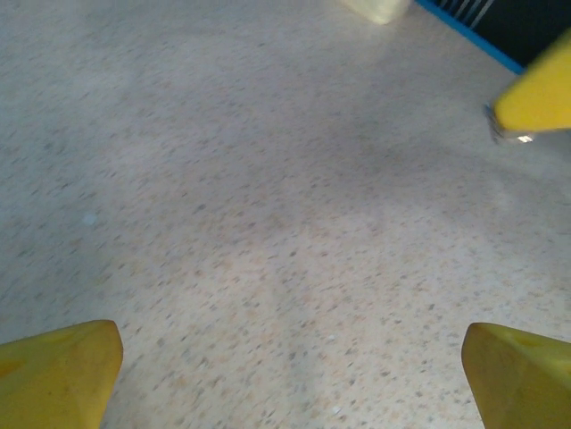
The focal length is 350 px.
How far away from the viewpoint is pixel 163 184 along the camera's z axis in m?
0.255

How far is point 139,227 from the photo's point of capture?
0.231 meters

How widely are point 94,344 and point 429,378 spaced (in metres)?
0.213

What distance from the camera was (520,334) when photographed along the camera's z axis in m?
0.081

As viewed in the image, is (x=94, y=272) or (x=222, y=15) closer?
(x=94, y=272)

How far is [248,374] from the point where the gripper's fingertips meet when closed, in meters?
0.121

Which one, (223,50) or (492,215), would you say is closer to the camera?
(492,215)

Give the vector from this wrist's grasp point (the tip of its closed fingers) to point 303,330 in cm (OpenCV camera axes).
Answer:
(1.0, 4.0, 12.8)

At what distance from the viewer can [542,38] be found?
0.573 meters

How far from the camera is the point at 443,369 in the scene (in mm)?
230

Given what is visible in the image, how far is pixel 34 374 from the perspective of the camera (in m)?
0.064

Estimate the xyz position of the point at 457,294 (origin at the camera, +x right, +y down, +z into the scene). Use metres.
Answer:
(0.134, 0.063, 0.269)

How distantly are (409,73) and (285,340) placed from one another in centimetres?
39.4

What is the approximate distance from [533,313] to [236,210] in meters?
0.252

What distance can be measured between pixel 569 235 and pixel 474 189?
0.108 meters

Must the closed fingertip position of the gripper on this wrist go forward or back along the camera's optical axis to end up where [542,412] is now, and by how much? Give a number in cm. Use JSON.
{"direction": "back", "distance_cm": 2.7}

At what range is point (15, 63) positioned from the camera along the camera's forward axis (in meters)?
0.284

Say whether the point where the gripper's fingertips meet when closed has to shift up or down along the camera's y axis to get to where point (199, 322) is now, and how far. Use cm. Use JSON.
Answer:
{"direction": "down", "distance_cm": 3.0}

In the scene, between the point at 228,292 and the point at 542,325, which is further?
the point at 542,325

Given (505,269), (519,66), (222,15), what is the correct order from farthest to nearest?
(519,66) → (222,15) → (505,269)

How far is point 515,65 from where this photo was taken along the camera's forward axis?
590mm

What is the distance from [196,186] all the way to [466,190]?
0.864 feet

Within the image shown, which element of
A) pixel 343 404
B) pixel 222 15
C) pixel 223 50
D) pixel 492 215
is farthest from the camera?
pixel 222 15

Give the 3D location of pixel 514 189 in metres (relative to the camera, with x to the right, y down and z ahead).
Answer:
(0.247, -0.026, 0.371)

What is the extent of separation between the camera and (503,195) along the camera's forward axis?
36.1 cm

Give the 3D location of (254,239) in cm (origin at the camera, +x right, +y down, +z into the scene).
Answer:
(-2.2, 1.8, 25.0)

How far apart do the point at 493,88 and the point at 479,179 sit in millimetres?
227
